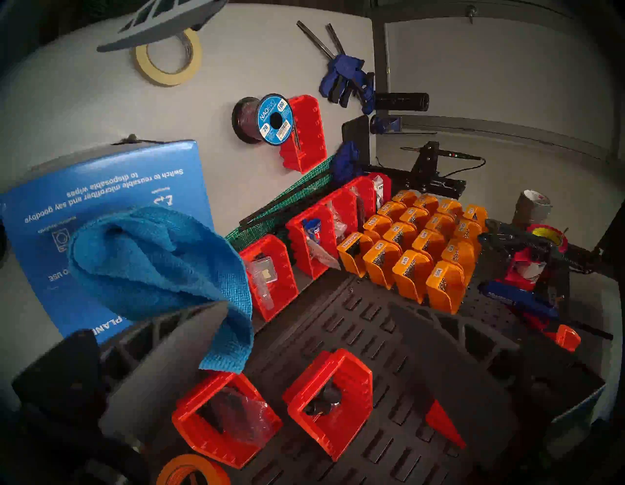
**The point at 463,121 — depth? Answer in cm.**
182.1 centimeters

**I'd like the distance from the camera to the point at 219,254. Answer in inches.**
7.3 inches

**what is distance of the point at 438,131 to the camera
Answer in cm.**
203.2 centimeters

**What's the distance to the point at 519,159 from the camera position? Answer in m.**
1.513 meters

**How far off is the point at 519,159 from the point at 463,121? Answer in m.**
0.575 meters

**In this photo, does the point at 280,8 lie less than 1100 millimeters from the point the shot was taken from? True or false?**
true

